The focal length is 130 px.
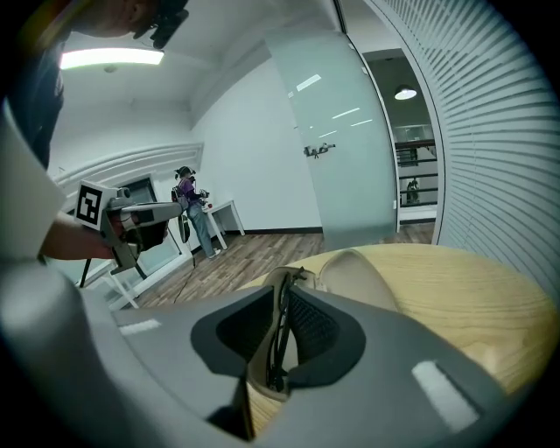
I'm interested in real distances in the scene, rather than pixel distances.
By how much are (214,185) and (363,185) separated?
2.568 m

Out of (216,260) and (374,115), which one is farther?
(216,260)

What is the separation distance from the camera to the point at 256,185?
198.9 centimetres

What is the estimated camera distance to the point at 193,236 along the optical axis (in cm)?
242.2

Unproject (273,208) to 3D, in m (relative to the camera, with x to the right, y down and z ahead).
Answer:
(-0.122, -0.212, 2.038)

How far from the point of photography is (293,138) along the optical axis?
1441mm

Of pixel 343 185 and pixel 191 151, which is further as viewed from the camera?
pixel 191 151

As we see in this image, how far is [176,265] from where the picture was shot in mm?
2032

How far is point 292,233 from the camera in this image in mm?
2048

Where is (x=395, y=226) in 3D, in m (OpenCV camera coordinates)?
(1.311, 0.045, 1.233)

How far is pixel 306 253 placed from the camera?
4.877 ft

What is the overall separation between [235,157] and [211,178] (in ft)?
2.837

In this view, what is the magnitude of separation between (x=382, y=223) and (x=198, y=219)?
2.426 m

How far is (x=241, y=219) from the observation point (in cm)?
250.4

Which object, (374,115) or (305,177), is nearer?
(374,115)

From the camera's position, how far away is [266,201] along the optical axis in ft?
6.688

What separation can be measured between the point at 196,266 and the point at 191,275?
221 mm

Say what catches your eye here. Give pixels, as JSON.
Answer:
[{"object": "glasses case", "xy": [359, 270]}]
